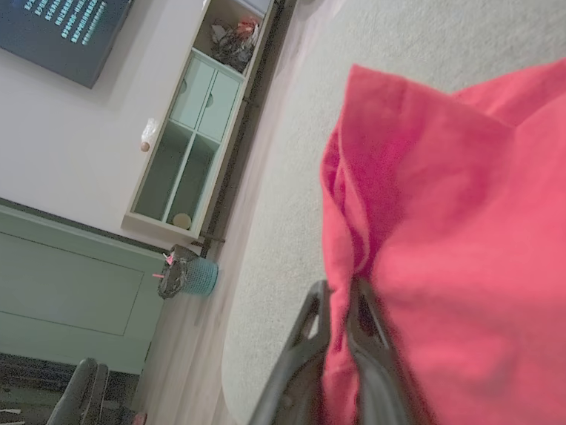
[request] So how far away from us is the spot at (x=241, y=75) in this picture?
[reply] 2.3 meters
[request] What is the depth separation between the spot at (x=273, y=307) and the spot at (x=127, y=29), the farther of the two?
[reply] 2.0 meters
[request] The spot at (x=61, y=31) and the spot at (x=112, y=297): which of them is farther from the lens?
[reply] the spot at (x=112, y=297)
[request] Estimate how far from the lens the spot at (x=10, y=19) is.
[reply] 2.0 meters
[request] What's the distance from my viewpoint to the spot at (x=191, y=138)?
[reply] 2.2 meters
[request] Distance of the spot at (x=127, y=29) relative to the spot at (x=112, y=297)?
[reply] 1.8 meters
